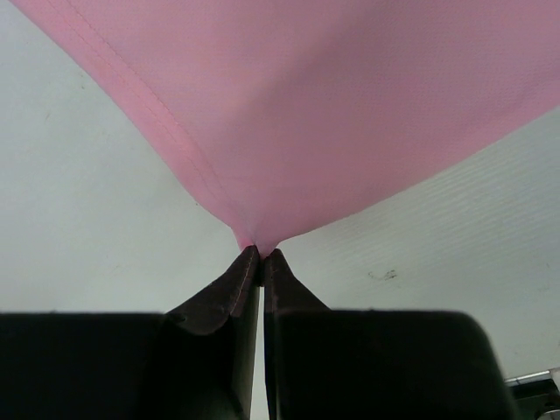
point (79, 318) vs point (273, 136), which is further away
point (273, 136)
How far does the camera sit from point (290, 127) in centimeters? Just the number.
15.7
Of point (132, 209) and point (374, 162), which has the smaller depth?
point (374, 162)
